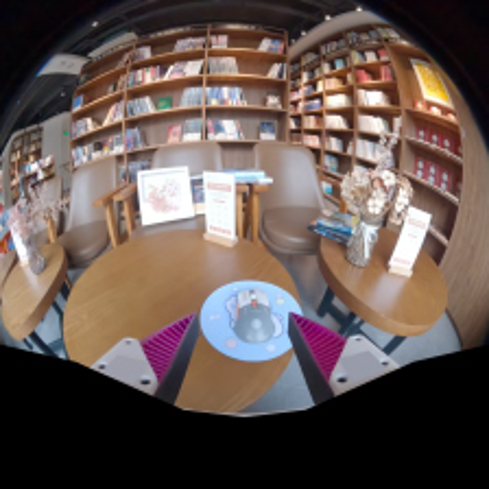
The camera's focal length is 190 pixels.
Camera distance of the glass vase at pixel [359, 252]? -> It's roughly 18.9 inches from the lens.
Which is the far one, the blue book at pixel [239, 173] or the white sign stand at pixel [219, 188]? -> The blue book is deeper.
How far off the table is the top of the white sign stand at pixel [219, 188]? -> It reaches 8.0 inches.
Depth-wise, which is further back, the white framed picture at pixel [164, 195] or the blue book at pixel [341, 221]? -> The white framed picture lies farther out.
